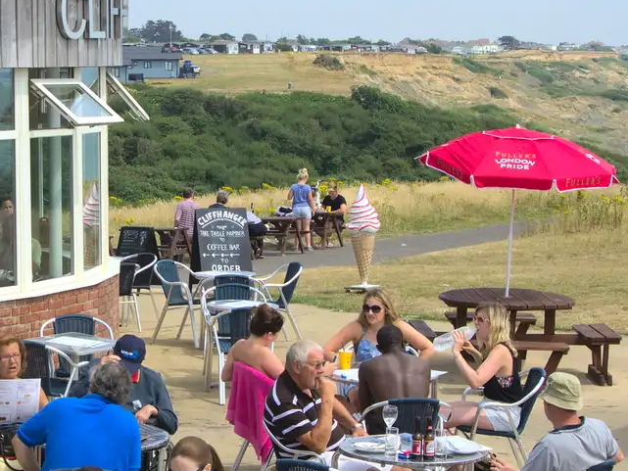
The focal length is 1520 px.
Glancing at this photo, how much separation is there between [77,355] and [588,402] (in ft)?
14.6

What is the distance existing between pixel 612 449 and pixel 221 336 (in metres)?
5.50

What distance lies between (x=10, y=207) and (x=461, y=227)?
1871 centimetres

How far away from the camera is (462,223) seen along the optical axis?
1196 inches

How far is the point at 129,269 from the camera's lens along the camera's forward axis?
15603 mm

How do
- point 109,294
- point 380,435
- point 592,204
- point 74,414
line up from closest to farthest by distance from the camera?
point 74,414 → point 380,435 → point 109,294 → point 592,204

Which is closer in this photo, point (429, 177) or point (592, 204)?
point (592, 204)

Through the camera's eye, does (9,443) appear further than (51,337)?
No

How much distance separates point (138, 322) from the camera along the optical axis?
618 inches

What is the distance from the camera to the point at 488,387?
10.5 meters

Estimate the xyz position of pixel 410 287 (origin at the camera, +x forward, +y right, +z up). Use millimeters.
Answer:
(19602, 1222, -659)

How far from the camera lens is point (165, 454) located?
853cm

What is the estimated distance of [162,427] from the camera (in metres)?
8.61

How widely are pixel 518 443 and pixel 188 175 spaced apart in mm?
51677

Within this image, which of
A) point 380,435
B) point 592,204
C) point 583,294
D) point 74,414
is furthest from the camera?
point 592,204

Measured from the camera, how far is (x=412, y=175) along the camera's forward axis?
68201 millimetres

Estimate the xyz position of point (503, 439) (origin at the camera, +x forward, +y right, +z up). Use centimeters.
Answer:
(1137, 137, -149)

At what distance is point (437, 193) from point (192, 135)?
38410mm

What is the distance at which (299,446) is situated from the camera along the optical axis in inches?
330

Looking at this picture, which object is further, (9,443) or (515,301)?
(515,301)

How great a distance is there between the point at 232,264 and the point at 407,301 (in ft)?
10.4

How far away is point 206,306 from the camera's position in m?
12.9

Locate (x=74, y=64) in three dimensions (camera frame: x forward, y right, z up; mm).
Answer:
(12532, -1992, 1435)
